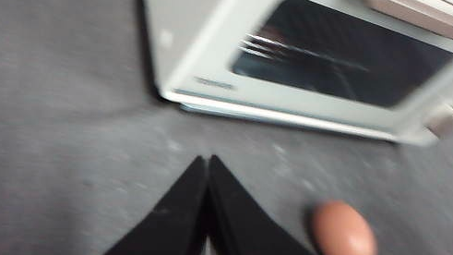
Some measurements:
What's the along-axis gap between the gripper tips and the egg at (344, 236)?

Close to 170 millimeters.

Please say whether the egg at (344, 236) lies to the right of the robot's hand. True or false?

true

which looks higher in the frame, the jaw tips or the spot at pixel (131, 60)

In the frame, the spot at pixel (131, 60) appears higher than the jaw tips.

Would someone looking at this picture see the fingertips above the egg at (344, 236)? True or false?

True.

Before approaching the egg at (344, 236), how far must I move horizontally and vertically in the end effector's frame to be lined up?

You'd move 111 millimeters to the right and 182 millimeters down.

